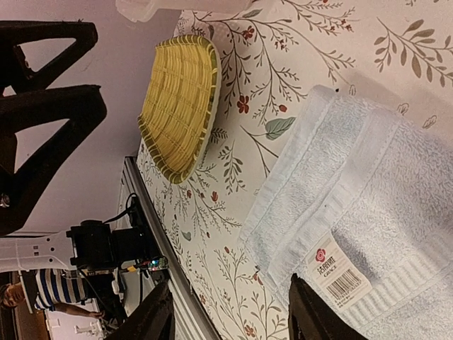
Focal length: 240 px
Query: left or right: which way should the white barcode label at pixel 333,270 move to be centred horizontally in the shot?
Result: left
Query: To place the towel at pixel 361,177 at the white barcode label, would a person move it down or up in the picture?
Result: down
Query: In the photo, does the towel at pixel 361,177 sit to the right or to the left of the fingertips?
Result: right
